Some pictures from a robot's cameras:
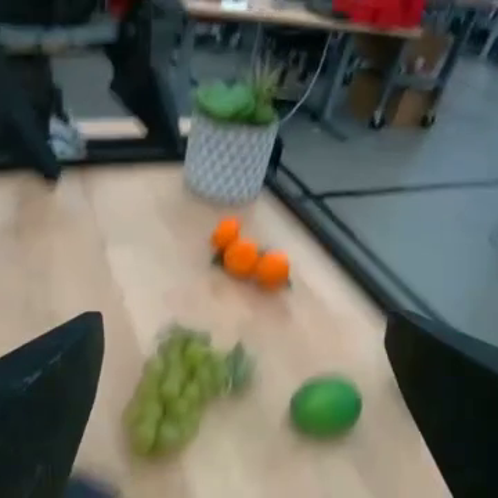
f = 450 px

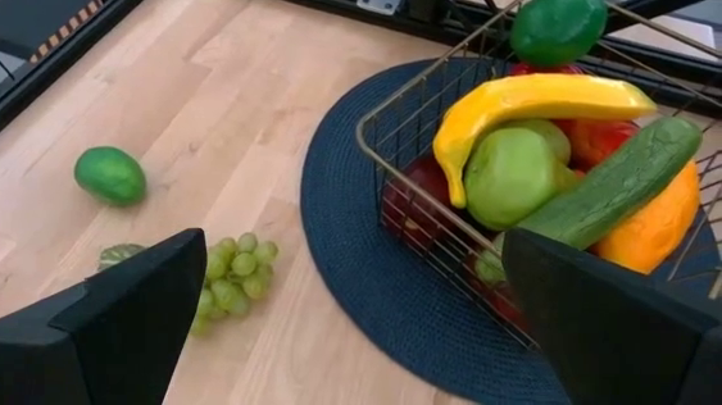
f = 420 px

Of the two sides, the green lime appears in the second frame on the left.
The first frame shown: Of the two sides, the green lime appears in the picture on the right.
